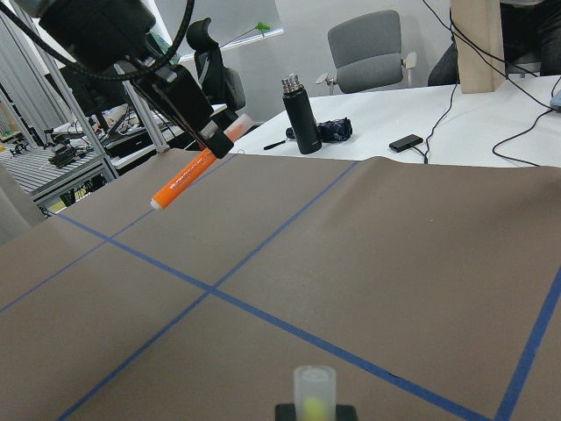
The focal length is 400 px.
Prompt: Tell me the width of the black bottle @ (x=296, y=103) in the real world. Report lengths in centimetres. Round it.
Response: 7

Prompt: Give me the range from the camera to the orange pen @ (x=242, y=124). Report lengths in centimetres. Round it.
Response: 39

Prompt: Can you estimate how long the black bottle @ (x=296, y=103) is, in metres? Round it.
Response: 0.22

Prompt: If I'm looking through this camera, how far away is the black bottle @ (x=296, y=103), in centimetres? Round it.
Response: 114

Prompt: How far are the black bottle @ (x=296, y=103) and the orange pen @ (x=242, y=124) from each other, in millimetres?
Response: 793

